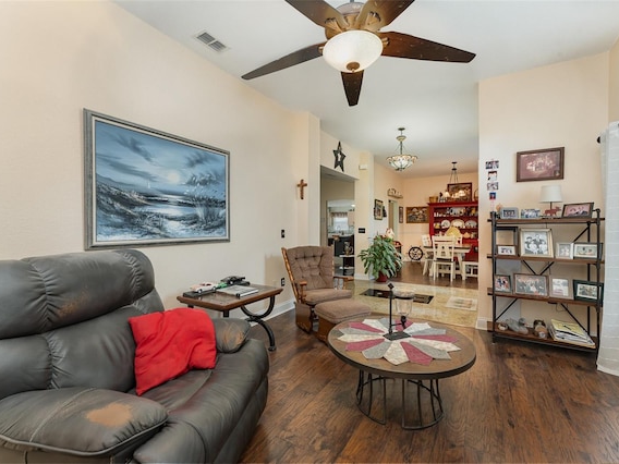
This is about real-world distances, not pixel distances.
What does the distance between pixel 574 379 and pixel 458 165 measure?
6.45 meters

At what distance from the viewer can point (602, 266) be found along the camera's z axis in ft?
9.00

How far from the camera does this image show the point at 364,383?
7.23ft

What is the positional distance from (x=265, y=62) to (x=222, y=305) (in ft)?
8.13

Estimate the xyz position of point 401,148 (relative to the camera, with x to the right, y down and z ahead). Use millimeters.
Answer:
(1901, -1705, 5777)

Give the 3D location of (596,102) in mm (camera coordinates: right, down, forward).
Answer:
(2925, -1313, 2759)

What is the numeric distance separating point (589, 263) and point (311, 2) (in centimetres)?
323

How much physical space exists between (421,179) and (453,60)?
7.77 meters

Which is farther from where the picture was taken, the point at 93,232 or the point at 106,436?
the point at 93,232

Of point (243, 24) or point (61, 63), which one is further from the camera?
point (243, 24)

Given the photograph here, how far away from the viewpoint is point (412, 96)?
372cm

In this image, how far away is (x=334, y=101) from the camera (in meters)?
3.94

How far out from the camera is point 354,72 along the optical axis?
2.09 metres

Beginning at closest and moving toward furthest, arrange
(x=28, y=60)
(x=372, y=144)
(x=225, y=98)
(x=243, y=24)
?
(x=28, y=60) < (x=243, y=24) < (x=225, y=98) < (x=372, y=144)

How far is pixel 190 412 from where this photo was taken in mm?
1224

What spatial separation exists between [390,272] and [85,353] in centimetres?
518

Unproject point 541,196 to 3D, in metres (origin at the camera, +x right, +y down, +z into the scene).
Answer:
(2.39, -0.36, 2.83)

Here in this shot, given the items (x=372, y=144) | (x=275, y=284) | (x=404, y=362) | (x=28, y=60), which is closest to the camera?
(x=404, y=362)

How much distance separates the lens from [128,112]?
2429 millimetres

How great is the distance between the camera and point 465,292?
5.14 m

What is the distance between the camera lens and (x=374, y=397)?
209cm

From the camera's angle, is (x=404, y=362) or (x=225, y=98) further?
(x=225, y=98)

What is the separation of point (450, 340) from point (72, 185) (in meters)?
2.83
